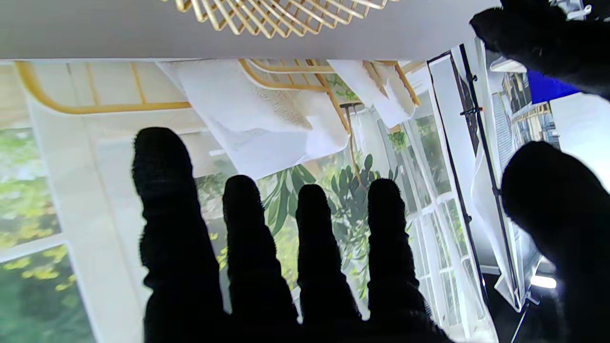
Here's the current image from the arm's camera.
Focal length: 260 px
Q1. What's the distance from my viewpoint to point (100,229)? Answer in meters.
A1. 0.320 meters

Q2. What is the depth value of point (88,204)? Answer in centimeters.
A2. 31.7 centimeters

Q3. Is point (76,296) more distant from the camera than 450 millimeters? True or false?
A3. false

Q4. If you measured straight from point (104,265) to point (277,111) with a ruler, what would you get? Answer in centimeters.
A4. 37.8 centimeters

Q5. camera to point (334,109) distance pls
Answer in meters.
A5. 0.681 meters

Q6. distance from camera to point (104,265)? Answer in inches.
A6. 12.5 inches

